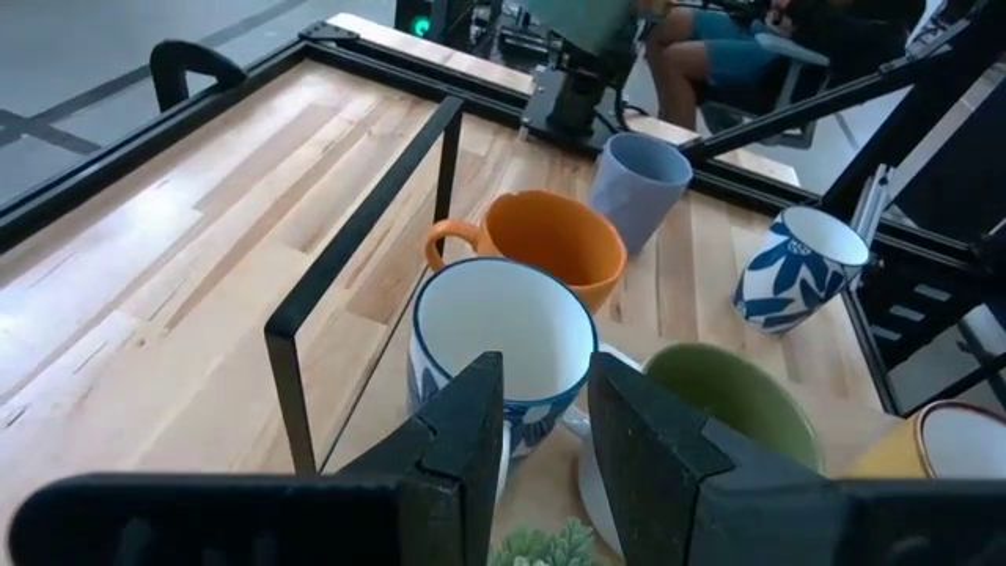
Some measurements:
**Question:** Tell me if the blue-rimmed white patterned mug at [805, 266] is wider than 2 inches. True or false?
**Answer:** True.

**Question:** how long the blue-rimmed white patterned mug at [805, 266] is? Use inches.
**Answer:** 4.9 inches.

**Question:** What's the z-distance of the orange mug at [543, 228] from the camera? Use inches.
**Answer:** 13.4 inches.

